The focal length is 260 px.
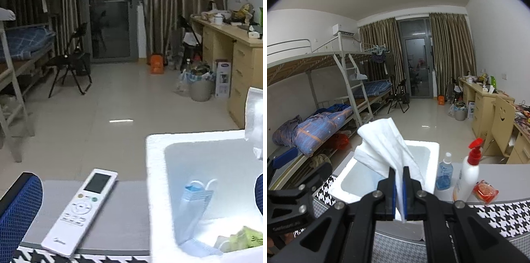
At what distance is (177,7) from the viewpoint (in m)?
3.26

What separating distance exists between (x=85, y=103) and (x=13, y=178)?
3.987ft

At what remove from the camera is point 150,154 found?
0.26 meters

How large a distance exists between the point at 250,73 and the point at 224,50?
783mm

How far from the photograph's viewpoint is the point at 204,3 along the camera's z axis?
10.624 feet

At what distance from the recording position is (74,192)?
44.5 cm

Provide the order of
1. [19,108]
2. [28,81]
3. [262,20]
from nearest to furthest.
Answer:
1. [19,108]
2. [262,20]
3. [28,81]

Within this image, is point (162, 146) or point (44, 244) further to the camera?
point (44, 244)

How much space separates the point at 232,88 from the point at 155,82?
1.14 m

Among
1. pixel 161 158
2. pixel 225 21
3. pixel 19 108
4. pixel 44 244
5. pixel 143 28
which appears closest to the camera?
pixel 161 158

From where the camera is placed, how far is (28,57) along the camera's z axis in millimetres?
2648

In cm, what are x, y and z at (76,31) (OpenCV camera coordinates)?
(-57.4, -100.7, 248.0)

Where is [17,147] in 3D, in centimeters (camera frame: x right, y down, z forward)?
(-90.5, 14.9, 192.5)

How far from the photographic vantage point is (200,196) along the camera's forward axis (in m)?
0.28

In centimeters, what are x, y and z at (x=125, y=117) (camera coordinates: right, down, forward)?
(-5.2, -12.2, 229.5)

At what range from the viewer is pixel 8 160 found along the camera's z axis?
1.77m

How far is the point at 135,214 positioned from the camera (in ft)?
1.29

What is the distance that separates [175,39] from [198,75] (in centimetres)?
94.3

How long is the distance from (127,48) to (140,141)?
2.24 m

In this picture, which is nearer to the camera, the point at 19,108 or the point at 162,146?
the point at 162,146

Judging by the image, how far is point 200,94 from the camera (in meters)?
2.46

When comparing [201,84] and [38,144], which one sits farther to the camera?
[201,84]

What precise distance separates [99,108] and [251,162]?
2.27 metres
